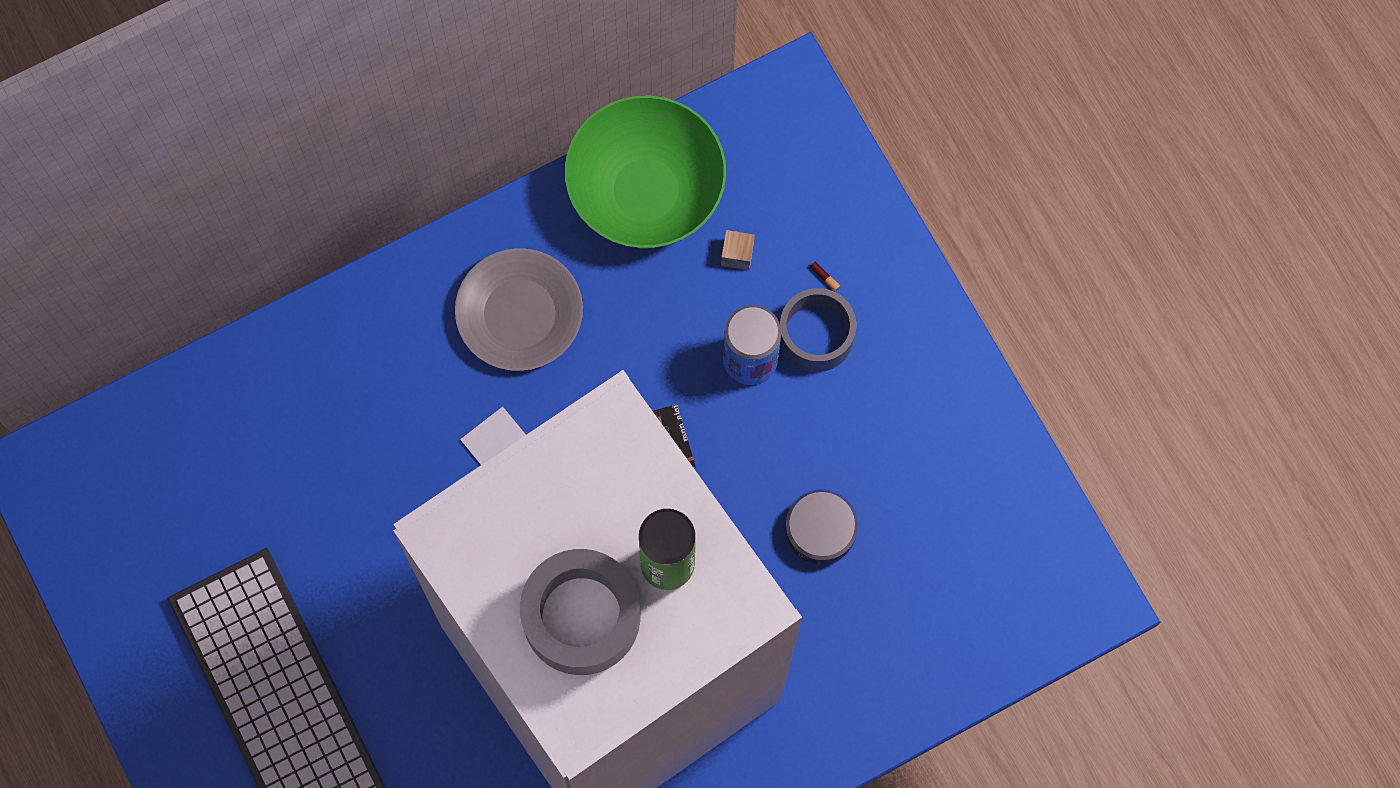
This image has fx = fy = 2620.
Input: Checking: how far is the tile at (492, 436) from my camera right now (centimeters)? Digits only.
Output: 315
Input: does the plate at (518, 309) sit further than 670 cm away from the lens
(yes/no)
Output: no
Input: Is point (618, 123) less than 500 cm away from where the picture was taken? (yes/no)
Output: yes
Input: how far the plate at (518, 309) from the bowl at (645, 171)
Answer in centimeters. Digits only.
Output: 24
